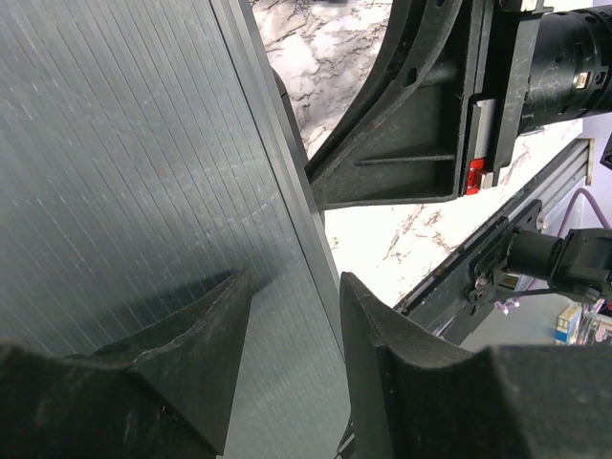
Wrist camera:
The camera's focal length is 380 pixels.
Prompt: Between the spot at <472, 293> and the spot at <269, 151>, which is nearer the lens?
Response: the spot at <269, 151>

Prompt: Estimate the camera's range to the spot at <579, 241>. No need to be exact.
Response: about 451 millimeters

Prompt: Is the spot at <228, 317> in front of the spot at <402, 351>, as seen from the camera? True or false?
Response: false

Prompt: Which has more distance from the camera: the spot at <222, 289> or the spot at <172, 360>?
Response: the spot at <222, 289>

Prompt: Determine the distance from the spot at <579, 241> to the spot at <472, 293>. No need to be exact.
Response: about 138 millimeters

